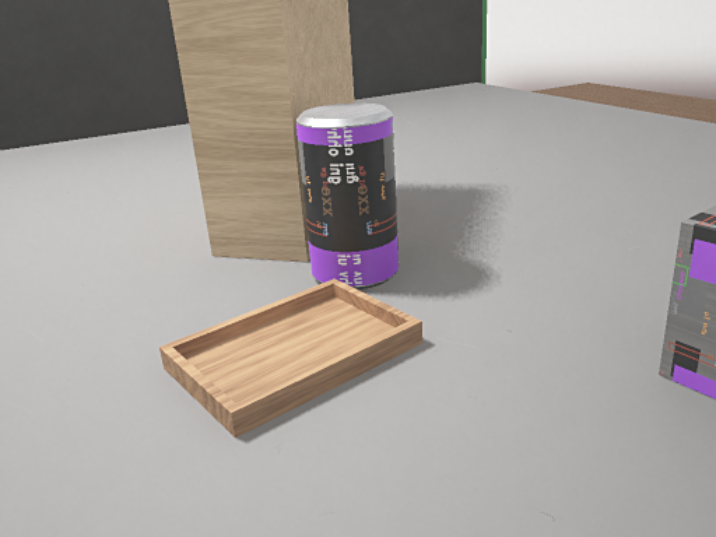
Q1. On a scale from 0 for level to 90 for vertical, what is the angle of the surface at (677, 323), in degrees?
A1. Approximately 90 degrees

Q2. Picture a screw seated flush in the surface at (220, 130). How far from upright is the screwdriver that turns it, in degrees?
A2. Approximately 90 degrees

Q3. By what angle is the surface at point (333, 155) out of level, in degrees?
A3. Approximately 90 degrees

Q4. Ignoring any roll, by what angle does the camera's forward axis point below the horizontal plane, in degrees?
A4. Approximately 24 degrees

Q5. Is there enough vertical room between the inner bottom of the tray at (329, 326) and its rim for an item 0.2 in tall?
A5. Yes

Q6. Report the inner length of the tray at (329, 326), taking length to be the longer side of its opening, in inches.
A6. Approximately 4.6 in

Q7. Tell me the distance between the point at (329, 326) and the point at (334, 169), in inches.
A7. Approximately 4.1 in

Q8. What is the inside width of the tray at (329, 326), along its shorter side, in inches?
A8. Approximately 3.0 in

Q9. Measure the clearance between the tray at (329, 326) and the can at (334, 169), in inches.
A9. Approximately 0.4 in

